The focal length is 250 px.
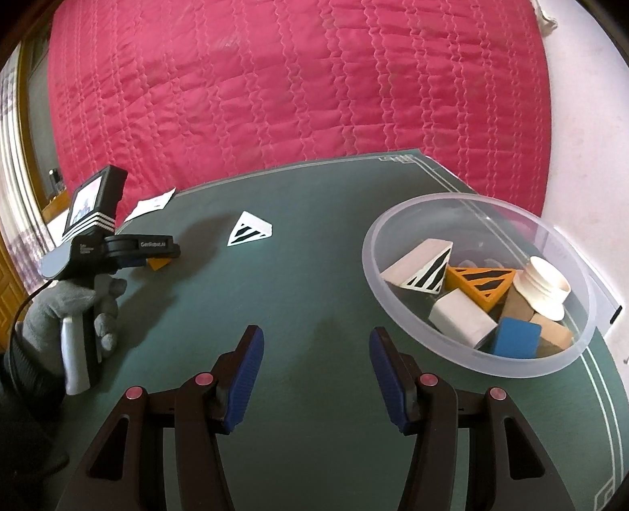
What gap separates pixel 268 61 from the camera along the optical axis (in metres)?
0.432

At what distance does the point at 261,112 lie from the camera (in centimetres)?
51.0

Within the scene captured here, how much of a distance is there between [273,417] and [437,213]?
0.253 metres

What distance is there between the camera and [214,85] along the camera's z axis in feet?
1.520

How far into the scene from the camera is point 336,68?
0.441m

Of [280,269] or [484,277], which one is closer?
[484,277]

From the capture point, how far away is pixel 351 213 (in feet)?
1.065

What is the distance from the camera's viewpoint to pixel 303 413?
0.131m

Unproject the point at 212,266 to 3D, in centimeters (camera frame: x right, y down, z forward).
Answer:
(-12.0, 1.2, 27.5)

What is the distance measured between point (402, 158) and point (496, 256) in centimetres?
36.6

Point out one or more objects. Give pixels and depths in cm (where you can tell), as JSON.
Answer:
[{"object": "clear plastic bowl", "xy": [399, 312]}, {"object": "white striped wedge", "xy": [250, 231], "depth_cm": 29.9}]

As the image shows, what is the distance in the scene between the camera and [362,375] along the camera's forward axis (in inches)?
5.75

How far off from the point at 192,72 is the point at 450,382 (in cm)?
73.0

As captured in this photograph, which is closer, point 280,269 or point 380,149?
point 280,269

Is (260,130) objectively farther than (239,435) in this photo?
Yes

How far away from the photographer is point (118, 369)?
16.5cm

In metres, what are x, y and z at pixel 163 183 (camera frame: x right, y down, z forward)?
(-0.427, -0.209, 0.593)

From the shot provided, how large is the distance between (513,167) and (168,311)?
84.6 centimetres
